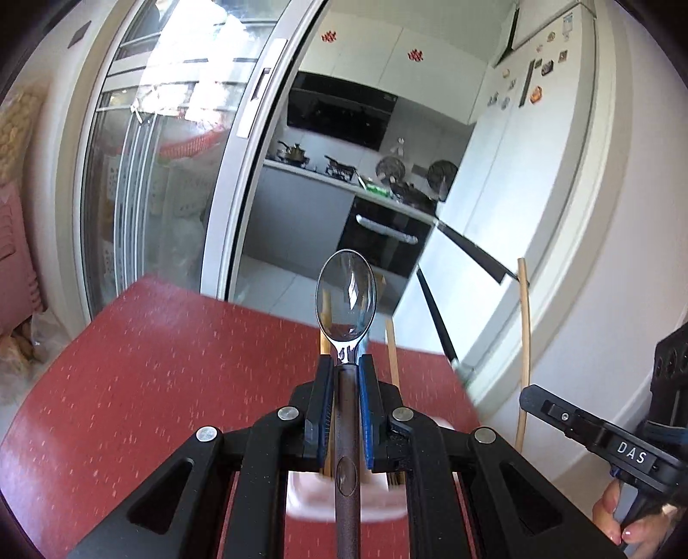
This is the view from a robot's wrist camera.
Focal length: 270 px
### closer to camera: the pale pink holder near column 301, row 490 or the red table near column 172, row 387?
the pale pink holder

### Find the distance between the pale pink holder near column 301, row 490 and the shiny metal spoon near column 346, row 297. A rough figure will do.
7 inches

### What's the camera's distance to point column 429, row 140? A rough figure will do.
78 inches

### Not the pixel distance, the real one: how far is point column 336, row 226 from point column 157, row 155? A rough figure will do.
59 inches

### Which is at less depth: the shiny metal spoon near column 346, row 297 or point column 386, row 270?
the shiny metal spoon near column 346, row 297

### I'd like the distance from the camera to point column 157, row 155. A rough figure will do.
18 inches

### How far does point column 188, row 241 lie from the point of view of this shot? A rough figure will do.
23 inches

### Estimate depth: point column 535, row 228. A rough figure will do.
19 inches

